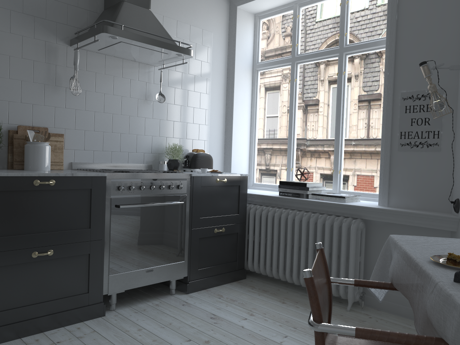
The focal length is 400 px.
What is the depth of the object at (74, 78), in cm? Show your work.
Endpoints: (74, 50), (77, 95)
Physical size ≈ 36.6 cm
Size in the image = √((77 − 74)² + (95 − 50)²) = 45 px
Depth = focal length × physical size / size in the image = 400 × 36.6 / 45 = 325.3 cm
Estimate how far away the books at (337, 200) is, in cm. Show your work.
Endpoints: (315, 199), (360, 201)
Physical size ≈ 40.0 cm
Size in the image = √((360 − 315)² + (201 − 199)²) = 45 px
Depth = focal length × physical size / size in the image = 400 × 40.0 / 45 = 355.6 cm
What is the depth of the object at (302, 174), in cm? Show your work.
Endpoints: (294, 174), (310, 174)
Physical size ≈ 14.9 cm
Size in the image = 310 − 294 = 16 px
Depth = focal length × physical size / size in the image = 400 × 14.9 / 16 = 372.5 cm
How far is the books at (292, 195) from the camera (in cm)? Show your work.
Endpoints: (278, 193), (309, 196)
Physical size ≈ 29.5 cm
Size in the image = √((309 − 278)² + (196 − 193)²) = 31 px
Depth = focal length × physical size / size in the image = 400 × 29.5 / 31 = 380.6 cm
